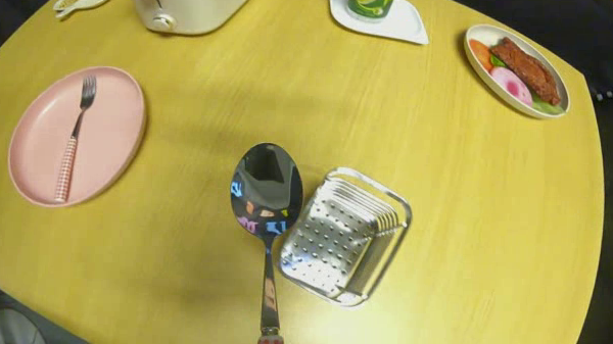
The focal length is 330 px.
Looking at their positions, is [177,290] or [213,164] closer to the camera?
[177,290]

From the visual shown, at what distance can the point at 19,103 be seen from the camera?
14.97 inches

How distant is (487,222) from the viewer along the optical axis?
1.154 feet

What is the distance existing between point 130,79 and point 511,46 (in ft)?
1.85

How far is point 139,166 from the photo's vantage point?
35.1 cm

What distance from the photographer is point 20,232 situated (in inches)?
12.11

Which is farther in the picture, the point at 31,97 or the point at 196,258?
the point at 31,97

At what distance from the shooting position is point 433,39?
46.9 centimetres

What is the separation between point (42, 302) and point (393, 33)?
620mm

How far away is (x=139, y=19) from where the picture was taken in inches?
17.88

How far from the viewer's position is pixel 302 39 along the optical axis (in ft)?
1.44

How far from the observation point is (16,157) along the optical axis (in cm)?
32.4

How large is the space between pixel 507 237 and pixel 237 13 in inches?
20.04

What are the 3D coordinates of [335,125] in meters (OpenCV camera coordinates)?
(0.034, -0.063, 0.383)

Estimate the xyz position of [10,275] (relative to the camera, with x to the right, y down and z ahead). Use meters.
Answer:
(-0.379, 0.121, 0.286)

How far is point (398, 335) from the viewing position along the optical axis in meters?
0.29

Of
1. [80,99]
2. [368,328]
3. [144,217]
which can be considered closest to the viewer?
[368,328]

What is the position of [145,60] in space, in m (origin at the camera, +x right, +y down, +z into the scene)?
(-0.215, -0.195, 0.415)

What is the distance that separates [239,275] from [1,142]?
0.44 m

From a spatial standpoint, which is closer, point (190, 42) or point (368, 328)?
point (368, 328)

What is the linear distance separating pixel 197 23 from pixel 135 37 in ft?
0.41

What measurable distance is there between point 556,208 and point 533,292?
0.14 metres

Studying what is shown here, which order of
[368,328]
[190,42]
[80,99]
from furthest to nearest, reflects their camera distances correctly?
[190,42], [80,99], [368,328]
